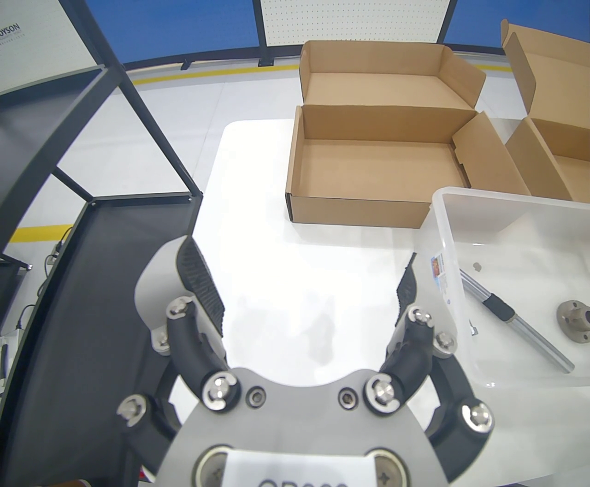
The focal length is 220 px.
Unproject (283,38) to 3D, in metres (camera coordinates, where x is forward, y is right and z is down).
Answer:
(1.583, -0.089, -1.558)

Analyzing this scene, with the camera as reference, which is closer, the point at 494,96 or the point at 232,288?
the point at 232,288

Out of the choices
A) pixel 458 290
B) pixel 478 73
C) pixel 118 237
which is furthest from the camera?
pixel 118 237

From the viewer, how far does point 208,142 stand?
1467 mm

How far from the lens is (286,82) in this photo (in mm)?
1727

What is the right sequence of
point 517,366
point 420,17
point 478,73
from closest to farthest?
point 517,366 < point 478,73 < point 420,17

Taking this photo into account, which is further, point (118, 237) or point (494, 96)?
point (494, 96)

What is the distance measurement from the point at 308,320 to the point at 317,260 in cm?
8.4

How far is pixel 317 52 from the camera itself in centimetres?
46.6

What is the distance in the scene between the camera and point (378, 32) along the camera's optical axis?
147.8cm

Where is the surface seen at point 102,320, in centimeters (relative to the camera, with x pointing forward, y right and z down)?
(47.8, -43.9, 17.2)

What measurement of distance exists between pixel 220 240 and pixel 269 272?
0.10 meters

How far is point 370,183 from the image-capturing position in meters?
0.38

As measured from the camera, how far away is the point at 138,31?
153.4cm

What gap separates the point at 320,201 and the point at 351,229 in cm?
7.5

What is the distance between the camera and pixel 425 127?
1.307 feet

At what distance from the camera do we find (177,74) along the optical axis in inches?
73.26

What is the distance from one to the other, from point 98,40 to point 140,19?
6.508 feet

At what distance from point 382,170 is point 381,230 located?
0.13 m

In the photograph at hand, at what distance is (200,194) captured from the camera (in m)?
0.60

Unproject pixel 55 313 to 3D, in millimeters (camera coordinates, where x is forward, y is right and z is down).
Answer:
(485, -572, 164)

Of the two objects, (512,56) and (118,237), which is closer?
(512,56)

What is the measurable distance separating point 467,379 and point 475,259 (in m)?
0.31
